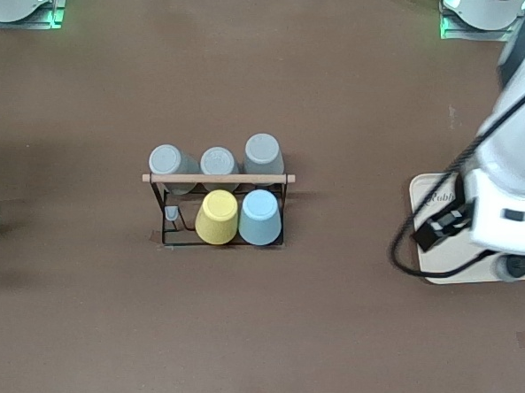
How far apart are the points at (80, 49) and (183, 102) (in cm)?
26.4
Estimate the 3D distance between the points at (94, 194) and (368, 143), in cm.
56.2
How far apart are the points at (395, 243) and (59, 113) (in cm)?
73.0
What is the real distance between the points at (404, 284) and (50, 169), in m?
0.728
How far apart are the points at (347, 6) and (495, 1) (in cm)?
30.3
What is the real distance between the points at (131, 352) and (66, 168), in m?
0.395
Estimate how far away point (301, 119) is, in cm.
119.4
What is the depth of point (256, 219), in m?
0.952
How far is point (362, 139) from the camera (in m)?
1.181
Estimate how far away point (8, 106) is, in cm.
120.5
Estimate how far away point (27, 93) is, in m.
1.215
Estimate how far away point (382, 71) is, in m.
1.231
